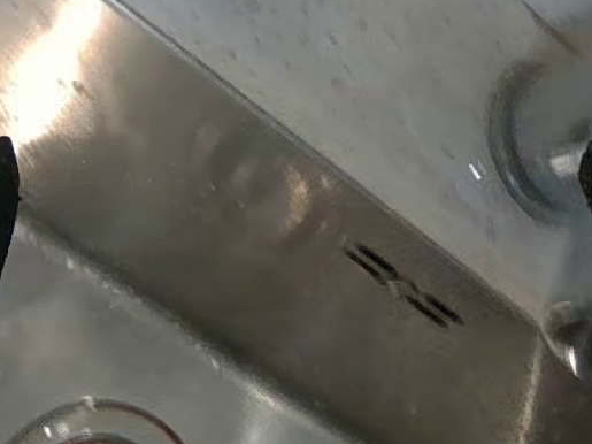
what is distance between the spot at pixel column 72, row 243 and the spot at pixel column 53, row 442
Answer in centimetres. Roughly 9.7 centimetres.
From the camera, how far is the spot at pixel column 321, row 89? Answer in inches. Roughly 8.5 inches.
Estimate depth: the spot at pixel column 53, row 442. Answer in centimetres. Roughly 36.1 centimetres.
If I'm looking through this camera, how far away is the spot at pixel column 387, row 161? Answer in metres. Roughly 0.224 metres.
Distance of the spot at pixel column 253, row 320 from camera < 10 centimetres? No.
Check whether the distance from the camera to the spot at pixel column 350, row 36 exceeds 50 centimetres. No.
